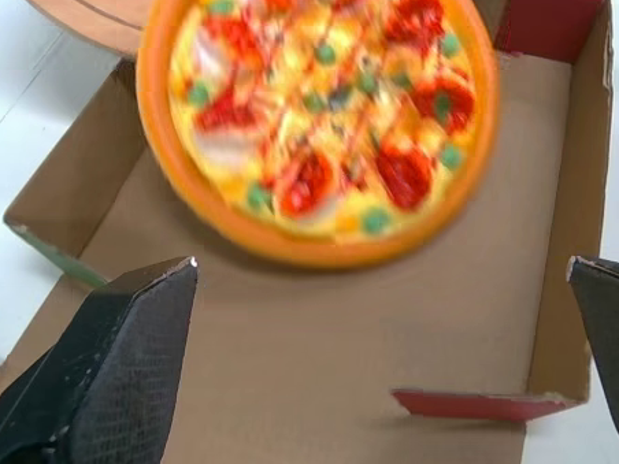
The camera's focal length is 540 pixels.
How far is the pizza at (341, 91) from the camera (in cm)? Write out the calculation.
Actual size ~ 16.3 cm
Edges: (137, 91), (495, 91)
Size in the image = 495 - 137 = 358 px
Distance = focal length * actual size / size in the image = 540 * 16.3 / 358 = 24.6 cm
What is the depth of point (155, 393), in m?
0.08
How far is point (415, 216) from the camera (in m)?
0.24
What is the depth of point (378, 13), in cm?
25.6
